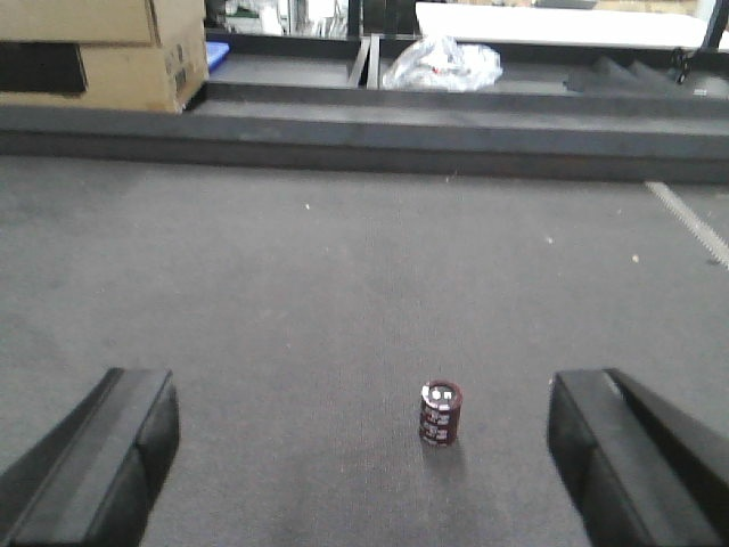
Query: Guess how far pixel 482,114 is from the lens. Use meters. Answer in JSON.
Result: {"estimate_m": 1.079}
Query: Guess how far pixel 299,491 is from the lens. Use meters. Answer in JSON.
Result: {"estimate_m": 0.397}
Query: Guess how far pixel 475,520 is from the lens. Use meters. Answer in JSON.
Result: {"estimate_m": 0.382}
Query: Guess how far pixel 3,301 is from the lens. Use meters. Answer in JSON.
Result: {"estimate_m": 0.558}
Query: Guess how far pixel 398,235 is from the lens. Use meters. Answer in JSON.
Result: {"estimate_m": 0.693}
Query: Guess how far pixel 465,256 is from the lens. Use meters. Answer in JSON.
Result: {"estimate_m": 0.659}
